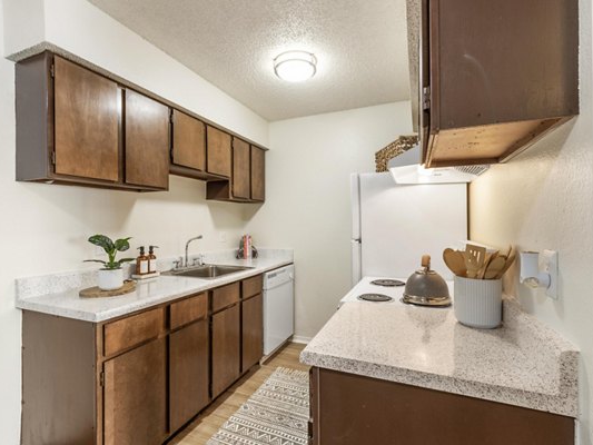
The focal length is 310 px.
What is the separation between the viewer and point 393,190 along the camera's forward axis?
2287mm

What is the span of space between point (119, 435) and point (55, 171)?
1.31 metres

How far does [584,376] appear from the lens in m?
0.65

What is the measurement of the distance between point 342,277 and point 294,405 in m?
1.35

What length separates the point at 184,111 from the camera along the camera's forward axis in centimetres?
227

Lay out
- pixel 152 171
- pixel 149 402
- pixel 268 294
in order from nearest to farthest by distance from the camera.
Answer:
pixel 149 402 → pixel 152 171 → pixel 268 294

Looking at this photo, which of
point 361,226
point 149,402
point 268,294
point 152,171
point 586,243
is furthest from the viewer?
point 268,294

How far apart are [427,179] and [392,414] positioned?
1671 mm

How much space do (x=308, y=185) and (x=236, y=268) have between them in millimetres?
1222

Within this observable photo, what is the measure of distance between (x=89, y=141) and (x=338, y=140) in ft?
7.51

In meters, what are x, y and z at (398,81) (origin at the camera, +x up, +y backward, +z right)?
(1.17, -2.58, 0.84)

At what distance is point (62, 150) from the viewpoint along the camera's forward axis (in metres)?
1.47

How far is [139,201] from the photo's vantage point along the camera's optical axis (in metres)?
2.23

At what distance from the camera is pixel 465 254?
3.75 feet

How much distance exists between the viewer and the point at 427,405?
0.76 metres

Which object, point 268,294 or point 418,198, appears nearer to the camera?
point 418,198

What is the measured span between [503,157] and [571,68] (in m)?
0.51

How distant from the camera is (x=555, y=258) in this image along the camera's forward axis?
77 centimetres

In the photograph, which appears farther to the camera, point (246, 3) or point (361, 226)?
point (361, 226)

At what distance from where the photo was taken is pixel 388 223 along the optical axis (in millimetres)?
2283

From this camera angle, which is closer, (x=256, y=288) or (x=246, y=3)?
(x=246, y=3)

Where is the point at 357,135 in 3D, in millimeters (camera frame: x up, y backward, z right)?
(891, -3153, 618)

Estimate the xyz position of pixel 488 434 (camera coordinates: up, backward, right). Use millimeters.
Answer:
(-482, -717, 436)
